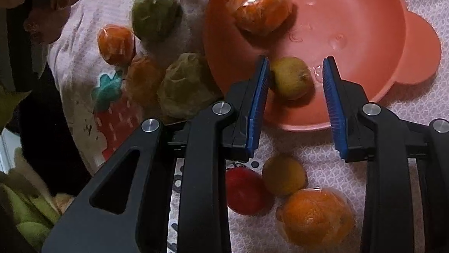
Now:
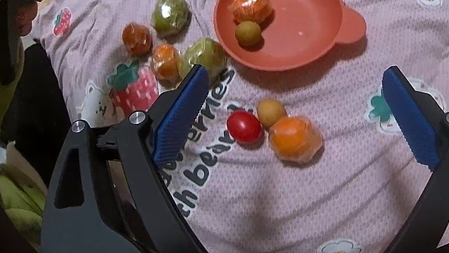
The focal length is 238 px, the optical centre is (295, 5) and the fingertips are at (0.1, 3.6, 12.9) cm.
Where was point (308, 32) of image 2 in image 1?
[348, 45]
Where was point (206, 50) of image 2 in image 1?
[188, 77]
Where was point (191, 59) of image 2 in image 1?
[169, 90]
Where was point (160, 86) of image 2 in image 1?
[141, 113]
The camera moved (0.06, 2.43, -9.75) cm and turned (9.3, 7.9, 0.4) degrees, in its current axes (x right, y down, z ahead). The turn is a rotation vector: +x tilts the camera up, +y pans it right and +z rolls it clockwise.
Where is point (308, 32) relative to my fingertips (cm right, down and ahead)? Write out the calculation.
In image 1: (348, 45)
Lens distortion: small
Corrected for the turn = (348, 45) rotated by (-9.3, -7.9, -0.4) degrees = (316, 85)
Shift in y = 85 - 32 = 53 px
Pixels from centre = 85 - 5 = 80 px
Depth = (focal length * move down - pixels from centre * move ahead) / shift = (238 * 2.43 - 80 * (-9.75)) / 53 = (578.34 - (-780)) / 53 = 1358.34 / 53 = 25.6 cm
Right of the camera = (x - centre x) * depth / focal length = (308 - 295) * 25.6 / 238 = 1.4 cm
Down from the camera = (y - centre y) * depth / focal length = (32 - 5) * 25.6 / 238 = 2.9 cm
Offset = (right, down, depth) - fingertips = (1.4, 2.9, 25.6) - (0.1, 3.6, 12.9) = (1.3, -0.7, 12.7) cm
Between the fingers? no
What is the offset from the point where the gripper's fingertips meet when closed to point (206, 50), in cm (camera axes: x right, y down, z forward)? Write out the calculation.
In image 1: (188, 77)
Lens distortion: noticeable, but triangulation still works here
Corrected for the turn = (188, 77) rotated by (-9.3, -7.9, -0.4) degrees = (137, 131)
Shift in y = 131 - 50 = 81 px
Pixels from centre = 131 - 5 = 126 px
Depth = (focal length * move down - pixels from centre * move ahead) / shift = (238 * 2.43 - 126 * (-9.75)) / 81 = (578.34 - (-1228.5)) / 81 = 1806.84 / 81 = 22.3 cm
Right of the camera ≈ -8.9 cm
Down from the camera ≈ 4.5 cm
Offset = (right, down, depth) - fingertips = (-8.9, 4.5, 22.3) - (0.1, 3.6, 12.9) = (-9.0, 0.9, 9.4) cm
Between the fingers? no
